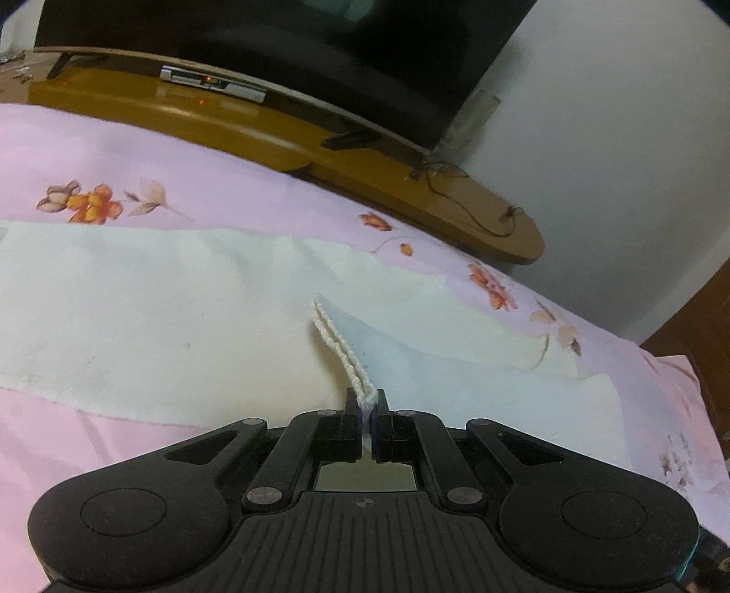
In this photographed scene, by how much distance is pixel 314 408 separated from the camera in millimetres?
164

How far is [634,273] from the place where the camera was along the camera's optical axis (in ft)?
4.024

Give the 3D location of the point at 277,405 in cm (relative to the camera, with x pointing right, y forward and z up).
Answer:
(-4.1, 15.5, -4.3)

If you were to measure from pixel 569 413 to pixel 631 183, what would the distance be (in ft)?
3.949

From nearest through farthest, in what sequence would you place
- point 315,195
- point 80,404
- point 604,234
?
point 80,404 < point 315,195 < point 604,234

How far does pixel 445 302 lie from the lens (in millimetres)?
284

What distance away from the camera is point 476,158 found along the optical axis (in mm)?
937

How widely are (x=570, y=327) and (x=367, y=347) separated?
347 mm

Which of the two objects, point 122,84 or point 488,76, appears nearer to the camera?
point 122,84

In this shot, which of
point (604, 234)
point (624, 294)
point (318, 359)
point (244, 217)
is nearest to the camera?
point (318, 359)

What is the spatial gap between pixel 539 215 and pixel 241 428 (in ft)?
4.075

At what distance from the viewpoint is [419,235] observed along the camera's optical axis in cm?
35.4

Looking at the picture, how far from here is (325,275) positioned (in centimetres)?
23.3

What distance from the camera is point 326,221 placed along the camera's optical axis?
280 millimetres

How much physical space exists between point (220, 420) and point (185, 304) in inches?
2.63

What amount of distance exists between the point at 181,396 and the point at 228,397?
0.074 ft

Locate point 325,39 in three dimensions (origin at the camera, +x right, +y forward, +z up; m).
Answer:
(-0.074, 0.506, 0.541)

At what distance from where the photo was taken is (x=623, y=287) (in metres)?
1.292

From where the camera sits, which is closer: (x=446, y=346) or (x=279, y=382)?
(x=279, y=382)

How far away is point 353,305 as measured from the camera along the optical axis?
0.227 metres

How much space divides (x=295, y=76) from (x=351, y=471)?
2.335ft

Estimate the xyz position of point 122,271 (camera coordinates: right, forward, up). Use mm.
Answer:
(-134, 154, 24)

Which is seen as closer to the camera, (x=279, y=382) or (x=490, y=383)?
(x=279, y=382)
